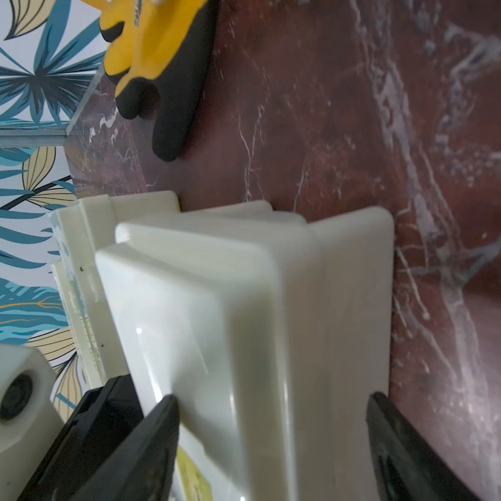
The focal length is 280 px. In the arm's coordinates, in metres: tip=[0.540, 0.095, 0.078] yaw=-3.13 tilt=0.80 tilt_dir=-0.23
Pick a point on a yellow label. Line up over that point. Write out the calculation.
Yellow label: pixel (194, 484)
Where the gripper would land: (275, 407)
Error right in the image ≈ -0.021 m
Error up in the image ≈ -0.035 m
Image right, in the arm's axes = (cos(yaw), sin(yaw)) = (cos(-3.13), sin(-3.13)) = (-1.000, -0.012)
Image up, in the arm's axes = (-sin(yaw), cos(yaw)) = (0.012, -1.000)
Move = error right * image right + error up * image up = -0.021 * (-1.000, -0.012) + (-0.035) * (0.012, -1.000) = (0.021, 0.035) m
Target = tip + move = (0.540, 0.095) + (0.021, 0.035) = (0.561, 0.130) m
Distance to move = sqrt(0.021^2 + 0.035^2) = 0.041 m
Lined up to begin with (within 0.02 m)? 0.041 >= 0.02, so no
